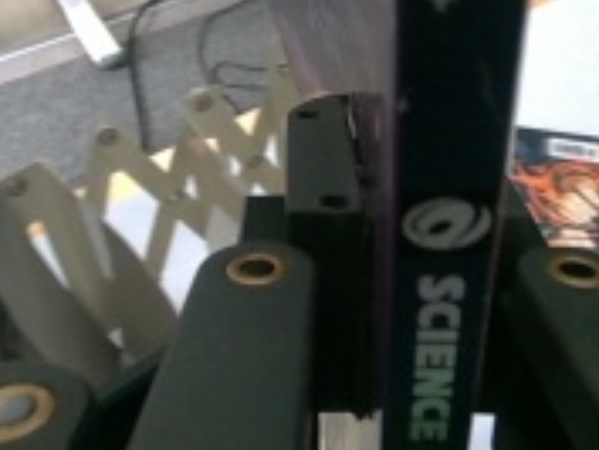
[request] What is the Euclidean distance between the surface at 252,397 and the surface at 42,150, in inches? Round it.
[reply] Around 63 in.
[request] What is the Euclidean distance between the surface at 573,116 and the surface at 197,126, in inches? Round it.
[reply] Around 13 in.
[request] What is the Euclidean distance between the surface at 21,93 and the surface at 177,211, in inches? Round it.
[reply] Around 57 in.
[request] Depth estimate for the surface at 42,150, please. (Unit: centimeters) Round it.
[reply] I'd say 155 cm.
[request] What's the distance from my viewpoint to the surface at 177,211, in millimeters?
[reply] Its depth is about 396 mm.
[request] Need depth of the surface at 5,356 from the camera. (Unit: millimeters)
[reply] The depth is 281 mm.
